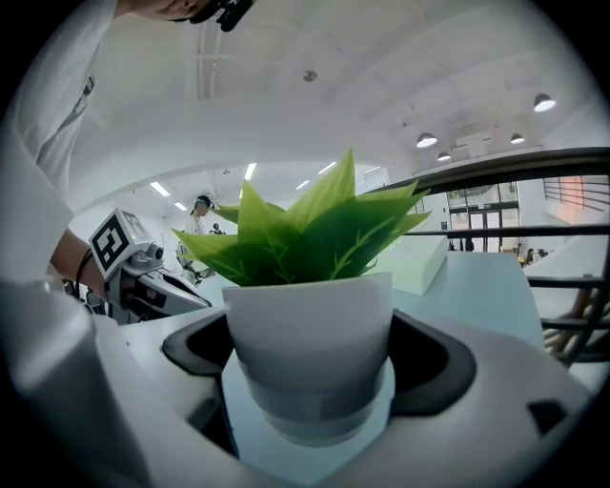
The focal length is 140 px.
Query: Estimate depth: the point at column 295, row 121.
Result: Approximately 2.35 meters
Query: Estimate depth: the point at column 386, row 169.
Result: Approximately 4.43 meters
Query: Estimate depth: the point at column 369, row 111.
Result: Approximately 2.93 meters
